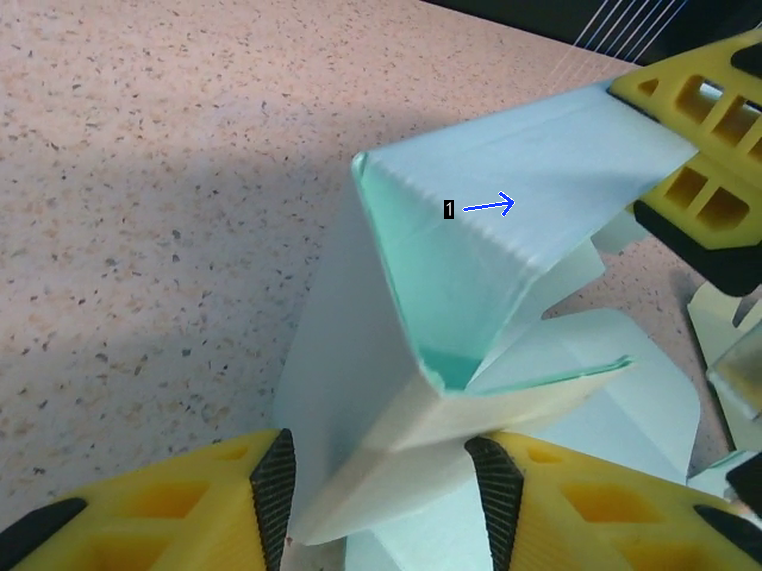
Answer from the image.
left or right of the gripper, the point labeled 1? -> right
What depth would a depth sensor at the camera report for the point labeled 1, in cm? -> 7.8
